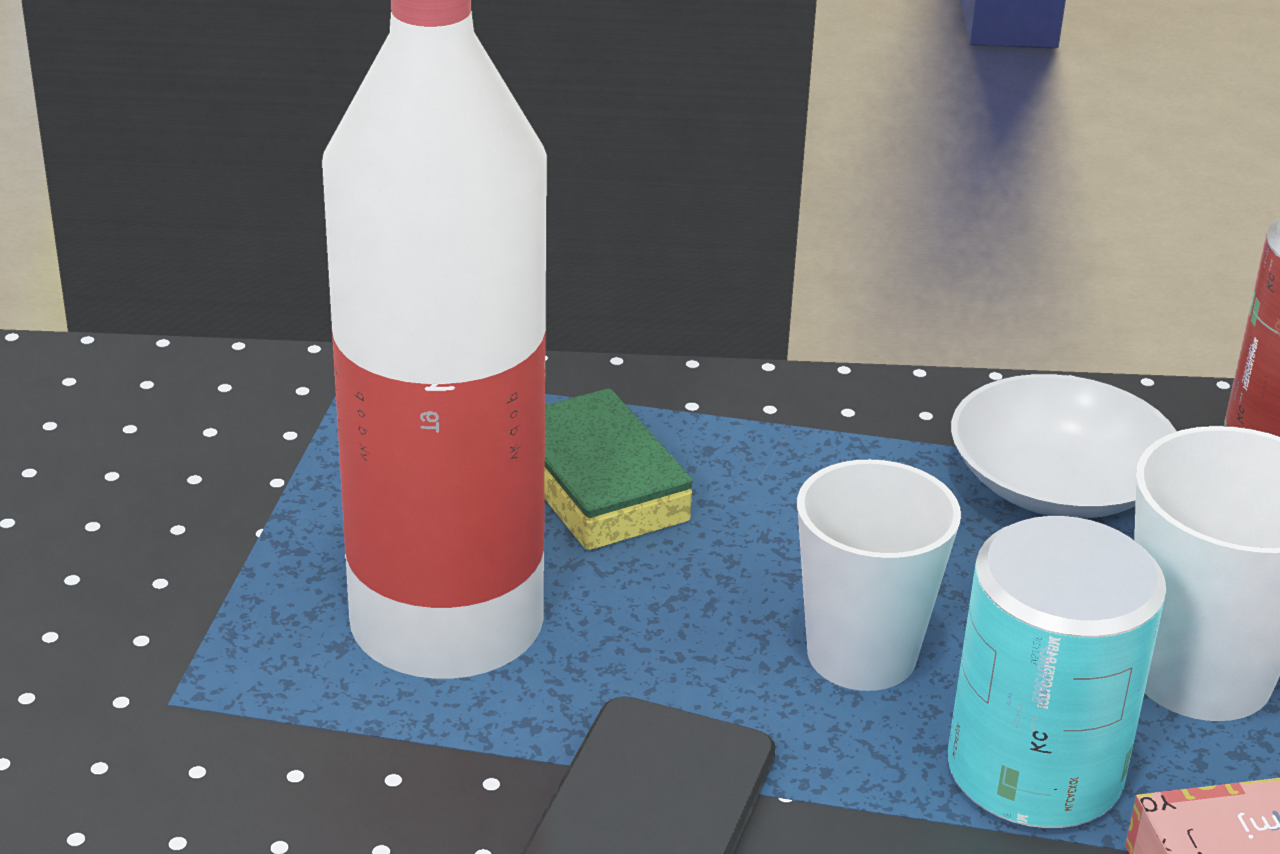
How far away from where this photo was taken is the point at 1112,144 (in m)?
3.103

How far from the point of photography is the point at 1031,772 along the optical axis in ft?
2.857

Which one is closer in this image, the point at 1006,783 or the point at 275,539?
the point at 1006,783

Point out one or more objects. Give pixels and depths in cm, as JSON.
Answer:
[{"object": "cup", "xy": [866, 589], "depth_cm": 91.6}, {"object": "sponge", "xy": [610, 472], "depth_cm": 104.2}]

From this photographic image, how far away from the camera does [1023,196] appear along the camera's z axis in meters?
2.967

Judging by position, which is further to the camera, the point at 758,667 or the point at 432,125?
the point at 758,667

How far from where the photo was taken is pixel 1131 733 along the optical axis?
2.879ft

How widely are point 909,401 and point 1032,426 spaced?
0.068 meters

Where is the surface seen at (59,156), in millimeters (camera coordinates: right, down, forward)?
(-594, -277, 2232)

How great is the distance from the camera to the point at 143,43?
2.158m

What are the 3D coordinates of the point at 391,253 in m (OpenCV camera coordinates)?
(-0.095, -0.066, 0.836)

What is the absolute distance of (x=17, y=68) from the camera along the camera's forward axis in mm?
3197

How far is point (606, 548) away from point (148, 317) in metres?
1.412

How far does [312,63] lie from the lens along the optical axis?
216.5cm

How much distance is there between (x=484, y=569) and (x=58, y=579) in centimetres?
21.6

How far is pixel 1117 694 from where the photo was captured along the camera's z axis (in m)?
0.851

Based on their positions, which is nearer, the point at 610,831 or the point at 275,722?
the point at 610,831

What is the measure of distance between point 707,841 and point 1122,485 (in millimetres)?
331
